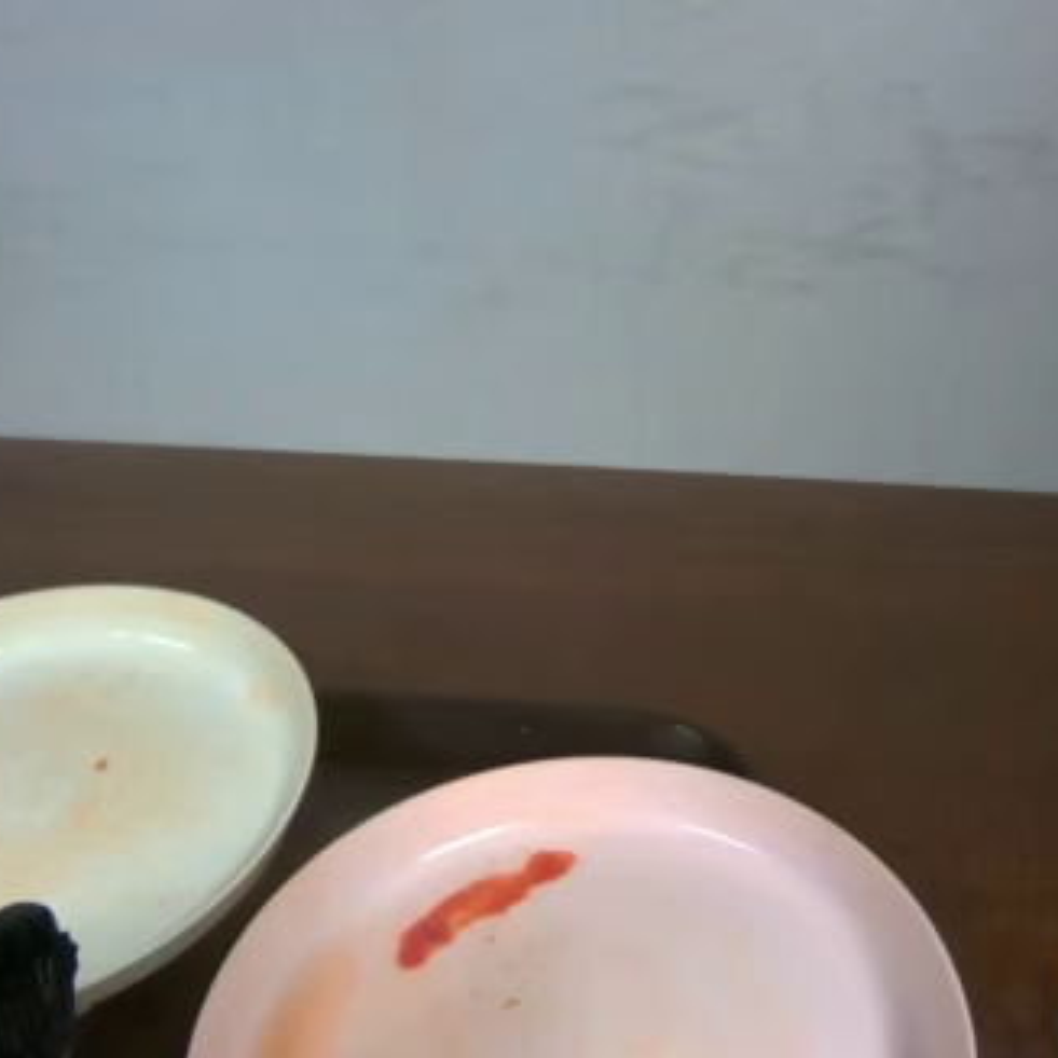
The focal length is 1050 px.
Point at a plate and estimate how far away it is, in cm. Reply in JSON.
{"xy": [596, 965], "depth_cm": 29.7}
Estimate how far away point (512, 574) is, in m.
0.518
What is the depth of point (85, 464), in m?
0.622
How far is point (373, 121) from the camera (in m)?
0.562
